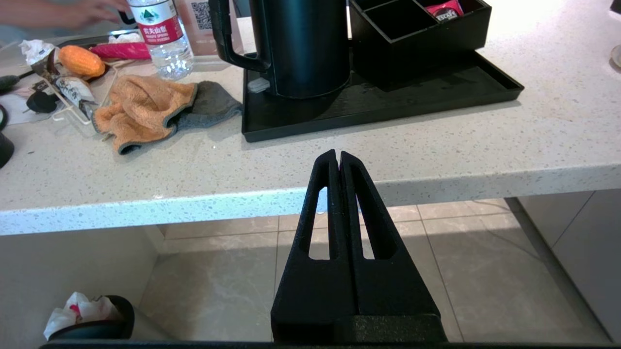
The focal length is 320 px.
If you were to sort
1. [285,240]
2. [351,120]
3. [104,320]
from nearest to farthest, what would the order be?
[351,120] → [104,320] → [285,240]

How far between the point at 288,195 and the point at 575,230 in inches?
45.42

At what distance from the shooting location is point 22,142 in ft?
1.49

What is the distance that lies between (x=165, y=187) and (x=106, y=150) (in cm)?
13.3

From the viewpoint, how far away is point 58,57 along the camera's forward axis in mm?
581

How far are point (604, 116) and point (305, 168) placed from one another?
36.2 cm

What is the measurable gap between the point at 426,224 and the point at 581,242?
51.4 centimetres

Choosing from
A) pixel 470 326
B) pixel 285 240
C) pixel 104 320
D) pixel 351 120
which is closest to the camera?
pixel 351 120

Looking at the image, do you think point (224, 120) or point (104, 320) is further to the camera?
point (104, 320)

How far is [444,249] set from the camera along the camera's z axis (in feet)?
4.14

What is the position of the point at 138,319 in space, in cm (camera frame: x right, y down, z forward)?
(-49.0, 40.3, 88.5)

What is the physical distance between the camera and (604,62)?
17.62 inches

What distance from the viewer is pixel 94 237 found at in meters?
1.04

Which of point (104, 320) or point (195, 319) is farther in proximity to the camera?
point (195, 319)

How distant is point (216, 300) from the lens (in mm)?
1226

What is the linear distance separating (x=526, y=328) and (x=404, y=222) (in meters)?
0.55

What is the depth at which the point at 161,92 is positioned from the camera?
16.72 inches

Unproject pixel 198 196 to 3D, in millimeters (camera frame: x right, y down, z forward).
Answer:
(-124, 20, 345)

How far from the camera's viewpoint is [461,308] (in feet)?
3.63

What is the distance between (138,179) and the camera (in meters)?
0.37

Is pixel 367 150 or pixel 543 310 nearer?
pixel 367 150

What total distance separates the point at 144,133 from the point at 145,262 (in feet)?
3.55

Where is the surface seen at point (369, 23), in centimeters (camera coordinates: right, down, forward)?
(8.5, -22.5, 45.4)
